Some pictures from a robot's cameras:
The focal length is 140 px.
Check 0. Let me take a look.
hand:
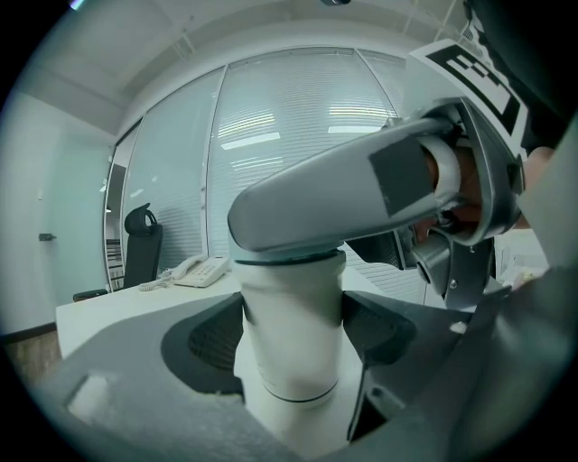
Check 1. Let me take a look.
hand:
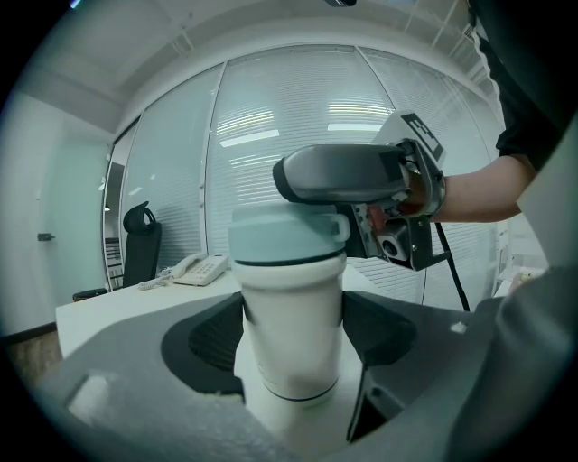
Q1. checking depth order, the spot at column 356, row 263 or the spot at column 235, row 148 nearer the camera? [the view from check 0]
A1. spot at column 356, row 263

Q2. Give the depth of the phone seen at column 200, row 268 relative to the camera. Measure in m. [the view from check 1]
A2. 0.445

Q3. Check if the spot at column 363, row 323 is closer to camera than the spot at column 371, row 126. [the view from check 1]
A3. yes

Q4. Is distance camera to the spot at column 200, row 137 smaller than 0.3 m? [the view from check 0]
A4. no

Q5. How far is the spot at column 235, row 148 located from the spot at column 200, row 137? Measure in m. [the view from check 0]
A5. 0.286

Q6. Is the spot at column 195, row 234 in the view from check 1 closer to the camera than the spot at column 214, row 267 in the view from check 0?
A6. no

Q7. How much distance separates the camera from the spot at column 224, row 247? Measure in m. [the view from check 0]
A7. 0.610

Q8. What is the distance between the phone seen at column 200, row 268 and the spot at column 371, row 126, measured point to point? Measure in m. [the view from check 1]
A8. 1.006

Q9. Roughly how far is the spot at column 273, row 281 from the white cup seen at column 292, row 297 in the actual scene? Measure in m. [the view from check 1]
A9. 0.013

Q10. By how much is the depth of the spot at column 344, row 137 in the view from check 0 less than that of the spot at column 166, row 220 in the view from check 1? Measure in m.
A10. 0.092

